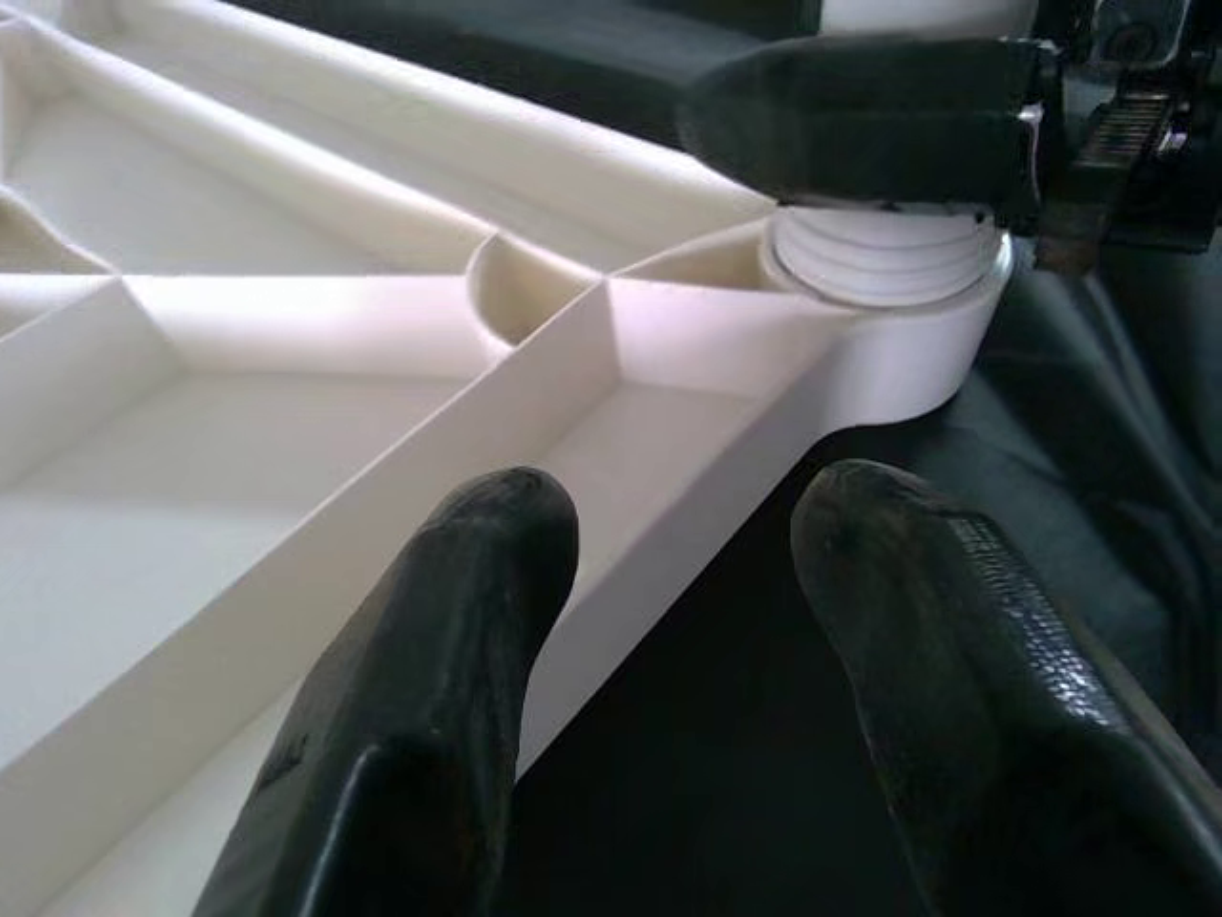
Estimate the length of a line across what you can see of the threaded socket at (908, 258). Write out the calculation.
Physical size ≈ 4.6 cm
Endpoints: (771, 255), (992, 261)
Size in pixels = √((992 − 771)² + (261 − 255)²) = 221 px
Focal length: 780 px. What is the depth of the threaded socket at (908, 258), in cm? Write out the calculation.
Distance from the camera = focal length × physical size / size in pixels = 780 × 4.6 / 221 = 16.2 cm
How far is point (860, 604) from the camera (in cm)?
8.2
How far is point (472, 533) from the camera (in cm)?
7.5
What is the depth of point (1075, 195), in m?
0.123
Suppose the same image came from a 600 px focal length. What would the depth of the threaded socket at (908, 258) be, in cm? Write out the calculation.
Distance from the camera = focal length × physical size / size in pixels = 600 × 4.6 / 221 = 12.5 cm
